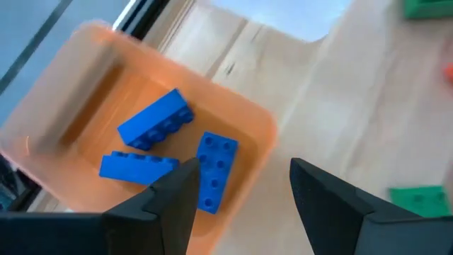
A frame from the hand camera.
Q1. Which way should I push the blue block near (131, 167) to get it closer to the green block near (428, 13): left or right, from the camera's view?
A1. Right.

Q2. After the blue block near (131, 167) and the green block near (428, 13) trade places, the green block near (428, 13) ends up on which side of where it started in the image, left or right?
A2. Left.

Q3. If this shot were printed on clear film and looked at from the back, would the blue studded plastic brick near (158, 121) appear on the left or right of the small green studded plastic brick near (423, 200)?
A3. Right.

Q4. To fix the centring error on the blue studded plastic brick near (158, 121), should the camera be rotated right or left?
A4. Left.

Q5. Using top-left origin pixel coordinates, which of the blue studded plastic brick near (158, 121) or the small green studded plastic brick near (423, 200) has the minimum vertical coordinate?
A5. The blue studded plastic brick.

